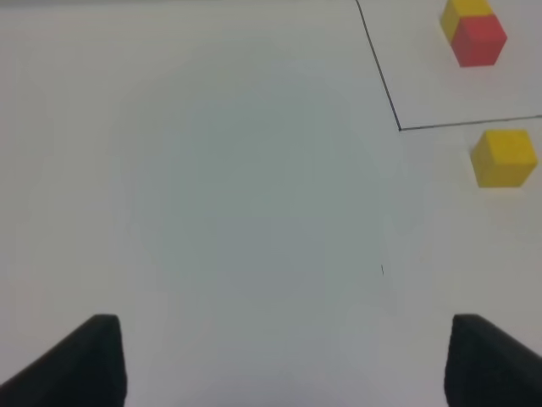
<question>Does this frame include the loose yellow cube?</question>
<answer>Yes.</answer>
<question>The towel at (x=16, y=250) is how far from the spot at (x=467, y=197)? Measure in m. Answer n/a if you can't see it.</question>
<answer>n/a</answer>
